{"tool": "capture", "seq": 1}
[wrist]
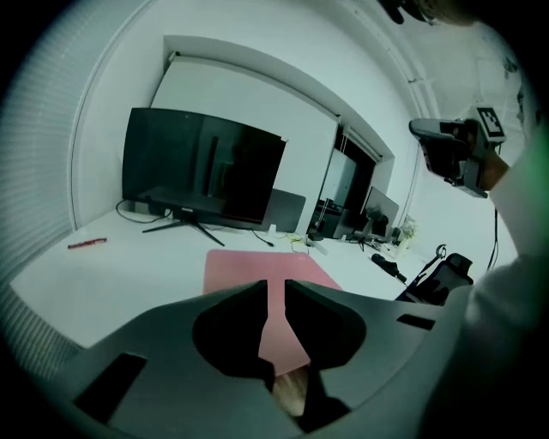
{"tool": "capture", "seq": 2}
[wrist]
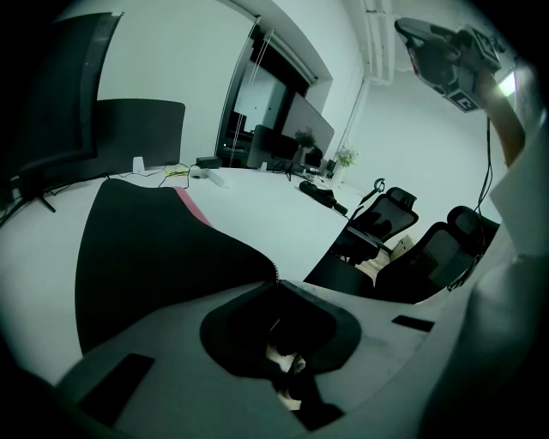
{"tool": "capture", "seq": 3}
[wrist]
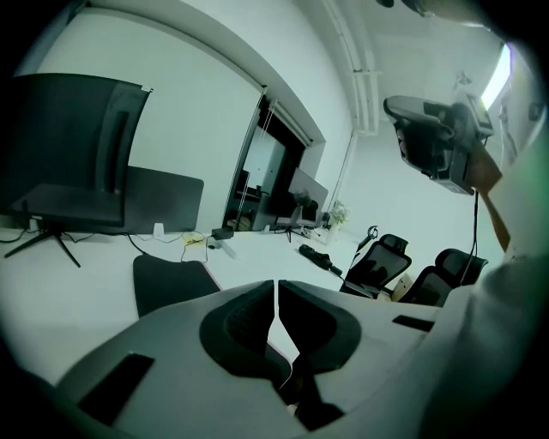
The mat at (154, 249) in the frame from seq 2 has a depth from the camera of 0.153 m.
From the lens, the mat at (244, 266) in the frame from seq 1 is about 0.424 m away.
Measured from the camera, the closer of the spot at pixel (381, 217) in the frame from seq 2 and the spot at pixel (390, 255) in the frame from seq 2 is the spot at pixel (381, 217) in the frame from seq 2.
